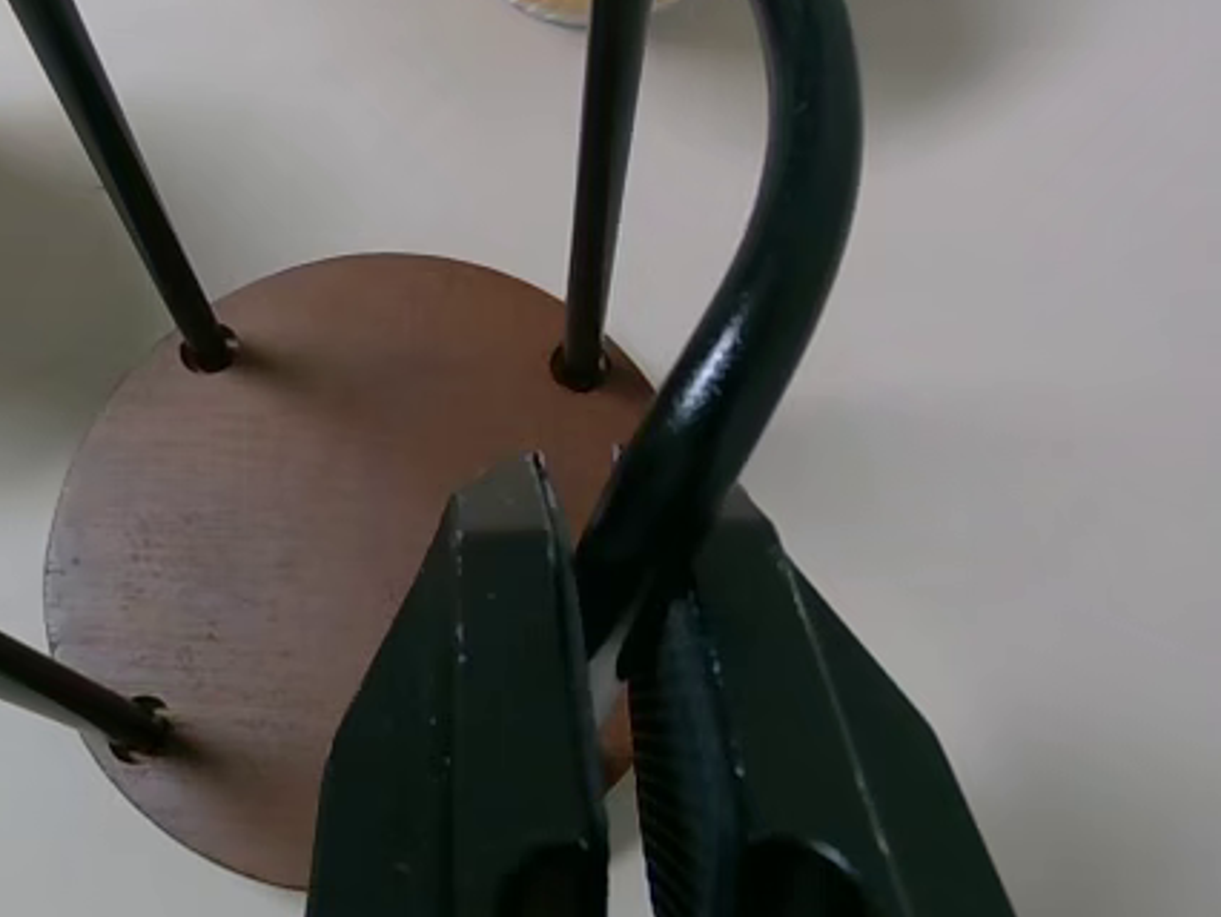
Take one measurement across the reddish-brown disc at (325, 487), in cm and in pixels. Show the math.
Physical size ≈ 9.5 cm
Edge pixels: (110, 771), (492, 270)
Size in pixels = sqrt((492 - 110)^2 + (771 - 270)^2) = 630 px
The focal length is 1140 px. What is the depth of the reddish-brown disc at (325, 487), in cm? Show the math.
Depth = focal length * physical size / size in pixels = 1140 * 9.5 / 630 = 17.2 cm
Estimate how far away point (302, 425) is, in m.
0.176
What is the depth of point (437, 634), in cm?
7.0
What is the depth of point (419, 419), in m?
0.176
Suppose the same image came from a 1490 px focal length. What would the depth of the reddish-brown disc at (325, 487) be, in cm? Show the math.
Depth = focal length * physical size / size in pixels = 1490 * 9.5 / 630 = 22.5 cm
